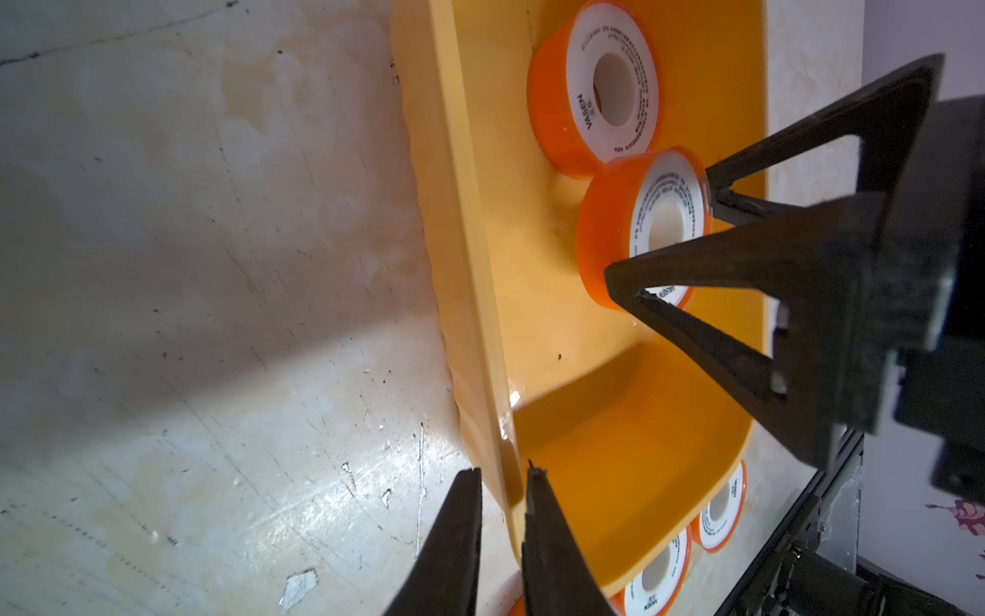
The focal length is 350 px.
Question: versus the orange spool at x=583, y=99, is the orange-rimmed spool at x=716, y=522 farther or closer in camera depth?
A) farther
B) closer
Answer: A

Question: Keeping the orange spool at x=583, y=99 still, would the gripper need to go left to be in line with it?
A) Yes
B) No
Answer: B

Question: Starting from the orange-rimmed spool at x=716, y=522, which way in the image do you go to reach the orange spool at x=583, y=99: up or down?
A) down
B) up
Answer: B

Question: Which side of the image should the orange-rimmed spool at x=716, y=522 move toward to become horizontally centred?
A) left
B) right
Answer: A

